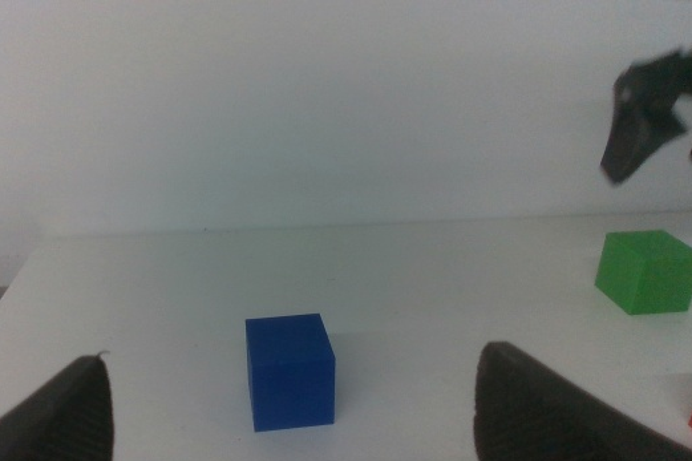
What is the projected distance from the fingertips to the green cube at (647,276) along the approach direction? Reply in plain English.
The remaining forward travel before the fingers are even with the green cube at (647,276) is 31.2 cm.
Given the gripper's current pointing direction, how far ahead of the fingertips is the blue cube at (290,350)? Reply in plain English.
Depth-wise, along the approach, the blue cube at (290,350) lies in front of the fingers by 21.0 cm.
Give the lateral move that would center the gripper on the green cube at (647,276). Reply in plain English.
The left/right gap between the gripper fingers and the green cube at (647,276) measures 28.0 cm right.
